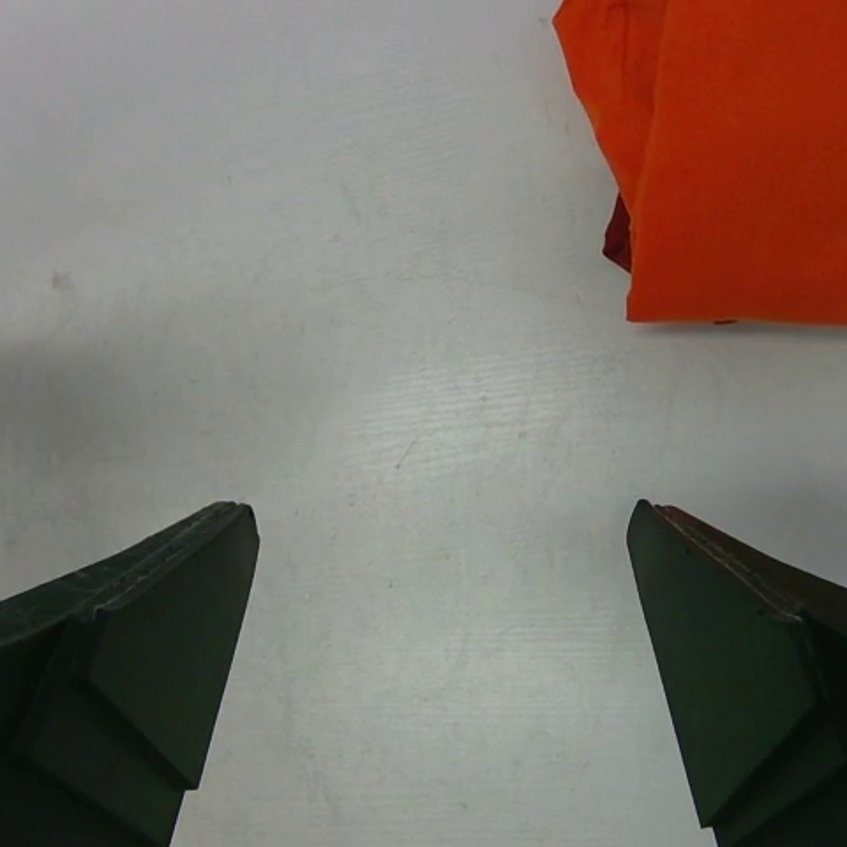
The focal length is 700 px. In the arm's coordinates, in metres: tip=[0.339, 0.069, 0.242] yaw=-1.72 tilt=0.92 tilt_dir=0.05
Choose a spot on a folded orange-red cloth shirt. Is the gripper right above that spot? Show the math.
Folded orange-red cloth shirt: at (800, 159)
Spot straight below the gripper: (547, 466)
Offset right in the picture: about 0.114 m
Offset up in the picture: about 0.132 m
Picture right, in the arm's axes = (cos(yaw), sin(yaw)) = (cos(-1.72), sin(-1.72)) = (-0.149, -0.989)
Picture up, in the arm's axes = (-sin(yaw), cos(yaw)) = (0.989, -0.149)
Move = offset right * picture right + offset up * picture up = 0.114 * (-0.149, -0.989) + 0.132 * (0.989, -0.149) = (0.114, -0.132) m
Target = tip + move = (0.339, 0.069) + (0.114, -0.132) = (0.453, -0.063) m
Distance to move = sqrt(0.114^2 + (-0.132)^2) = 0.174 m
Lined up (within 0.02 m)? 0.174 >= 0.02, so no
